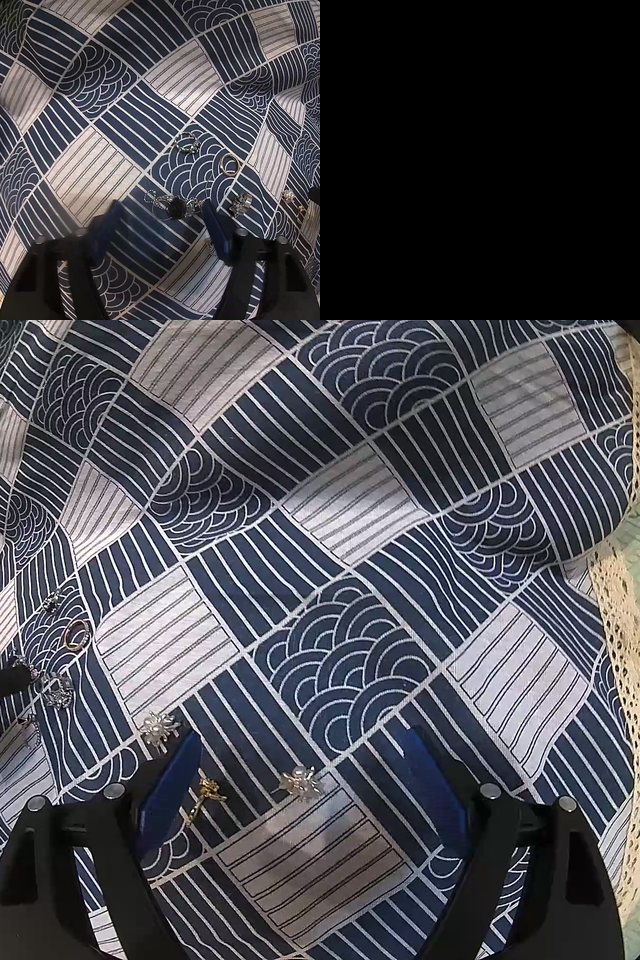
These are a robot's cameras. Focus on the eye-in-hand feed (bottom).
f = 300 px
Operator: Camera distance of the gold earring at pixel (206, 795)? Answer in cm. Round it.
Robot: 13 cm
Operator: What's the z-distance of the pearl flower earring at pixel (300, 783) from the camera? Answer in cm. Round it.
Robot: 13 cm
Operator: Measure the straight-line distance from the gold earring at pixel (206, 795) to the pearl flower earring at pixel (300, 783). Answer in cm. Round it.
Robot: 5 cm
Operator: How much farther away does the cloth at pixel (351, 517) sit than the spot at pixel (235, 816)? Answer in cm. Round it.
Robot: 6 cm
